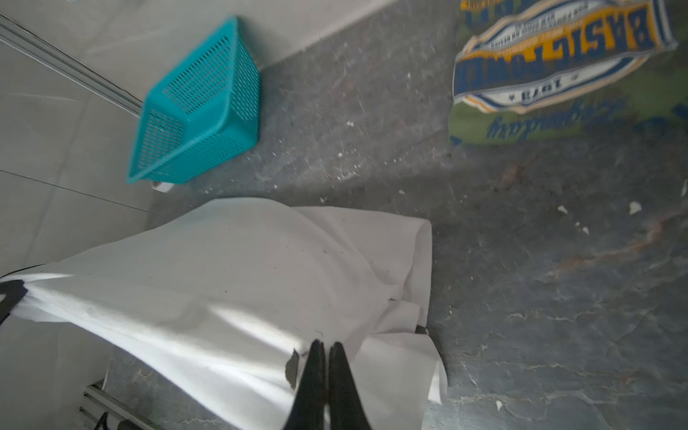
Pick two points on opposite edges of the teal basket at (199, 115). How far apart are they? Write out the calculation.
Real size: about 36.4 cm
Edges: (129, 182), (257, 69)
Size in pixels = sqrt((257 - 129)^2 + (182 - 69)^2) = 171 px
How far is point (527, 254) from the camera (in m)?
0.244
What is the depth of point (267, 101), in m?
0.531
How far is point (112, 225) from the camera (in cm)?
67.5
